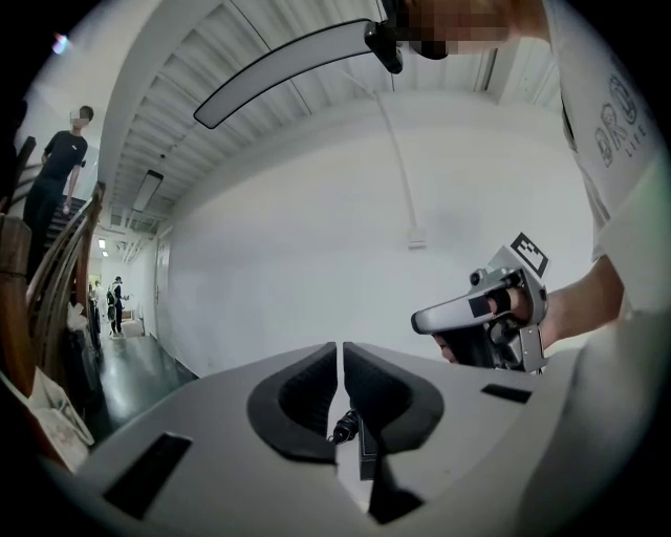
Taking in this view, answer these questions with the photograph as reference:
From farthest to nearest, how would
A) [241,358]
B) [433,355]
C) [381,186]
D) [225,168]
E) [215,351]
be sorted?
[225,168] → [215,351] → [241,358] → [381,186] → [433,355]

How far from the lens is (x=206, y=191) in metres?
1.44

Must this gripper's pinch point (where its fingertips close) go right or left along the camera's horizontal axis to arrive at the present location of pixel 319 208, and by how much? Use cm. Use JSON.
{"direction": "left", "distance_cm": 10.9}

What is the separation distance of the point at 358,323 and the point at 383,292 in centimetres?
20.3

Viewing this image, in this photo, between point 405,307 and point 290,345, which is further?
point 290,345

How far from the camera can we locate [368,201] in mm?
811

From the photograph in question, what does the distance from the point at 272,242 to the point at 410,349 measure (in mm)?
1011

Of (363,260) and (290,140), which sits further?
(290,140)

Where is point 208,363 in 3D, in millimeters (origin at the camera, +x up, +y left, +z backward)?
(-962, 1267, -1158)

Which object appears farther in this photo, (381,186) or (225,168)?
(225,168)

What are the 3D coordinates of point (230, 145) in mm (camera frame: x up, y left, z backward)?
(1262, 1103, -1215)

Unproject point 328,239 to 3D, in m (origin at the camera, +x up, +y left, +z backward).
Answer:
(0.148, 0.042, -0.861)

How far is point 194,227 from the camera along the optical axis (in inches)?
56.43

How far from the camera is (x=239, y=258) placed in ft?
3.55

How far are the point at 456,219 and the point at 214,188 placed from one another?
215.5cm

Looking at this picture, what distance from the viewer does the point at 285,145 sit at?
1.07 metres

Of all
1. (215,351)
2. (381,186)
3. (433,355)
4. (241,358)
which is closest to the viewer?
(433,355)

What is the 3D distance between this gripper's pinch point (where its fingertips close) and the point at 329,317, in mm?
737

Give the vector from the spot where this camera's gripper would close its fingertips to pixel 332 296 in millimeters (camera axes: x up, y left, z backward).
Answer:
(-105, 26, -711)

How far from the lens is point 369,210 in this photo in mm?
805

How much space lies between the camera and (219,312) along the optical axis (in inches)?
44.06

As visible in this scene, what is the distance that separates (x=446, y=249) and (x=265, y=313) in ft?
3.60

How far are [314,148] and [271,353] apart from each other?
1449 mm

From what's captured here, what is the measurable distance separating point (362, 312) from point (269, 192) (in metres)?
1.03

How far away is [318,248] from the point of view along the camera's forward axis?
876 mm

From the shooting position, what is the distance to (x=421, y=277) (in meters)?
0.69

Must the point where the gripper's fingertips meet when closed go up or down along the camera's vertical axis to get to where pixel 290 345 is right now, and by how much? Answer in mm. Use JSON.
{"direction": "down", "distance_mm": 424}
